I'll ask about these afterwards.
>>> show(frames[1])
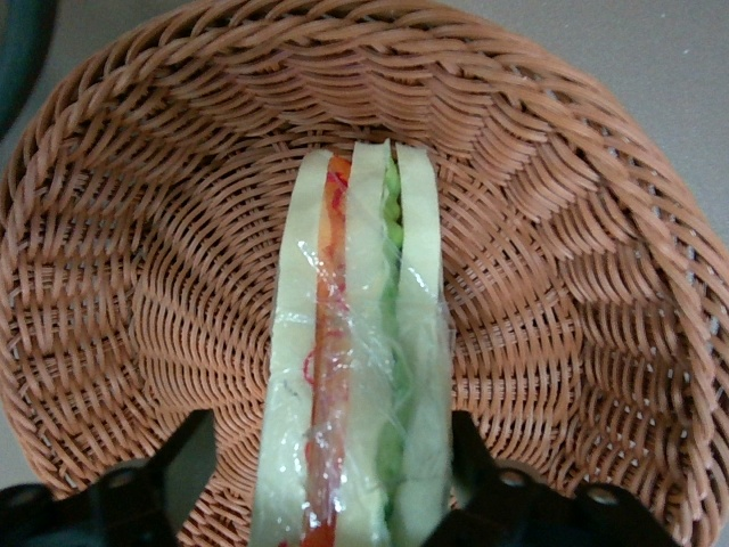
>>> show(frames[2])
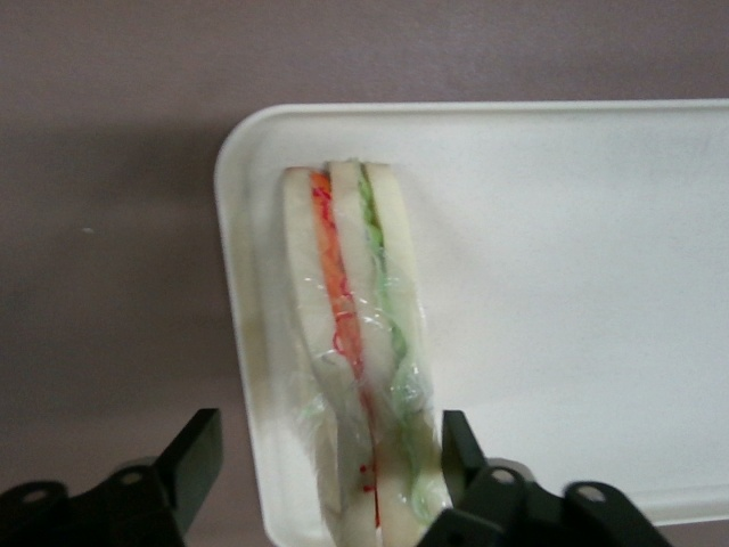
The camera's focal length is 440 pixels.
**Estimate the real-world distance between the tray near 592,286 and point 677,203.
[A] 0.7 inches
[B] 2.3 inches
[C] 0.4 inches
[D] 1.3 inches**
B

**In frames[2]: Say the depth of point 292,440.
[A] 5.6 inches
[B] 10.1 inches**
B

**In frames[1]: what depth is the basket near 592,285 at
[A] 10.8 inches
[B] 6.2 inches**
B

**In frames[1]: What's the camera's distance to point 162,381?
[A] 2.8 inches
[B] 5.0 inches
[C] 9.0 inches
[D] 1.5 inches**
C

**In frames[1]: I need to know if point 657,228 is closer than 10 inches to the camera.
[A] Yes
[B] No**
A

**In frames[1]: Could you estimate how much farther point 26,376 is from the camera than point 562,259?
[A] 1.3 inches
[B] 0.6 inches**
A

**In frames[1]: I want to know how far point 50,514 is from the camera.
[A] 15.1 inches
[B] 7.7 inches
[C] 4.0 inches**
C

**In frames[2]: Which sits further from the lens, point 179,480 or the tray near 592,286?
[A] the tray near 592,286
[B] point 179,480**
A

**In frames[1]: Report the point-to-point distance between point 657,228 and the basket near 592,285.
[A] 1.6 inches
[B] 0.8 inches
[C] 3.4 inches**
A

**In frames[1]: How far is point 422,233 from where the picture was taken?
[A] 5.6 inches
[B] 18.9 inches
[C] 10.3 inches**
A

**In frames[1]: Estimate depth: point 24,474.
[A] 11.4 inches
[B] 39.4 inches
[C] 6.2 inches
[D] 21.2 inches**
A

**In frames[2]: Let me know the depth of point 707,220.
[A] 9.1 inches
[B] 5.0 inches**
A

